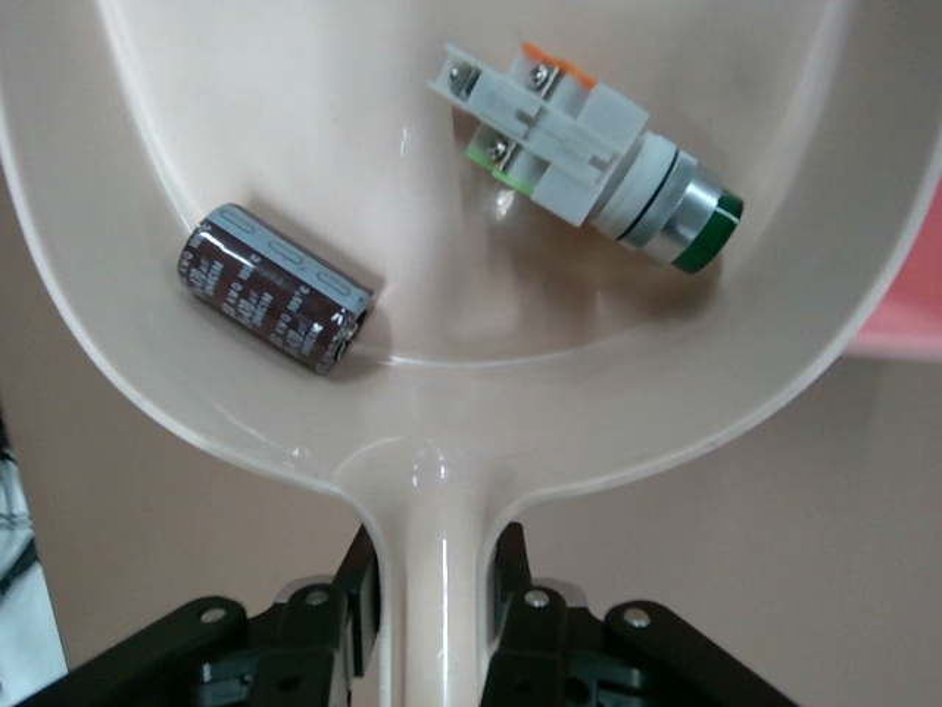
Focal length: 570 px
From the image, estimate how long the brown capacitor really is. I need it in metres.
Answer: 0.062 metres.
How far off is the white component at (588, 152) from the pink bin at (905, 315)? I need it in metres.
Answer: 0.174 metres.
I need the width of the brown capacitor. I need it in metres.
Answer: 0.034 metres.
